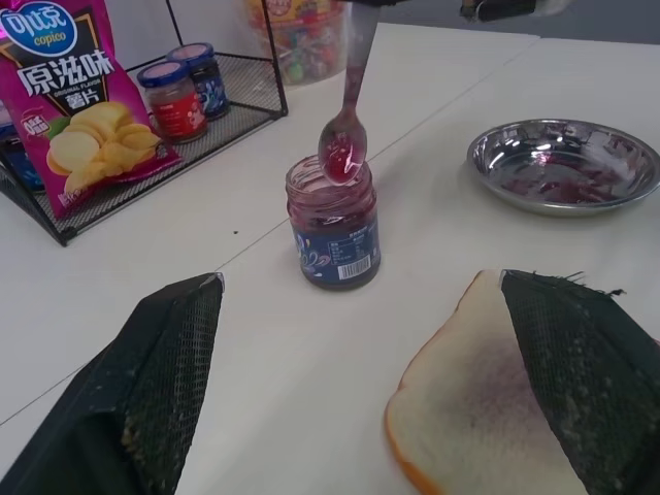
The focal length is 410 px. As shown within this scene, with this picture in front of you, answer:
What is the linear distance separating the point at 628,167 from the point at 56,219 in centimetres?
50.6

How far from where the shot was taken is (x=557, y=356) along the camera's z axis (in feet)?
0.250

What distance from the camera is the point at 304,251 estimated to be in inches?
10.11

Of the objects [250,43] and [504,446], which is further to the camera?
[250,43]

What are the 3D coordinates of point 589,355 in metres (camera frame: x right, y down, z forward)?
(0.043, 0.017, 0.067)

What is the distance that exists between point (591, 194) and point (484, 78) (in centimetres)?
28.2

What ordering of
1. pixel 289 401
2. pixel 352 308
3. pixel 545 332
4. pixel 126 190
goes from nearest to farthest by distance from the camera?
pixel 545 332
pixel 289 401
pixel 352 308
pixel 126 190

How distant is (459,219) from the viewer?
1.055 feet

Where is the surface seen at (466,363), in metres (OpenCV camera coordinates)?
(0.071, 0.060, 0.215)

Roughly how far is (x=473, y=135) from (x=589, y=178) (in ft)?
0.413

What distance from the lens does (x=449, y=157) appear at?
0.393 meters

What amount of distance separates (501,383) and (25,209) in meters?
0.464

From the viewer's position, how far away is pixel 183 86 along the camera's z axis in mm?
459

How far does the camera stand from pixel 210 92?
0.512 m

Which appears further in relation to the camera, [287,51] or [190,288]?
[287,51]

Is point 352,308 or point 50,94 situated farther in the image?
point 50,94

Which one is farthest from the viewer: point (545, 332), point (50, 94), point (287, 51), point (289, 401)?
point (287, 51)

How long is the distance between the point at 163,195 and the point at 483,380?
34.2 centimetres

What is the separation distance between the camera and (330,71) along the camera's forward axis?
0.596m

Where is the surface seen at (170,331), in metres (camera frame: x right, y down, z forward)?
(-0.027, 0.014, 0.069)

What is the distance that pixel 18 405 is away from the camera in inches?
9.65

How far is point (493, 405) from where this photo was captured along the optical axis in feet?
0.641

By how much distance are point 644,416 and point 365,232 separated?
197mm
